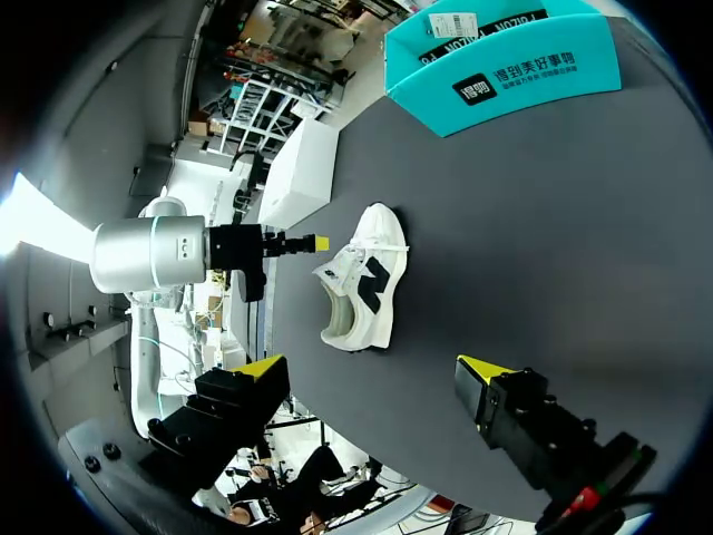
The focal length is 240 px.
Query: At what distance from the camera does point (312, 94) appear?
[A] 255cm
[B] 134cm
[C] 484cm
[D] 71cm
Result: A
Query: At what distance from the camera does point (332, 76) appear?
[A] 421cm
[B] 268cm
Result: B
Query: At what distance from the camera does point (333, 91) appear?
[A] 263cm
[B] 178cm
[C] 121cm
[D] 82cm
Result: A
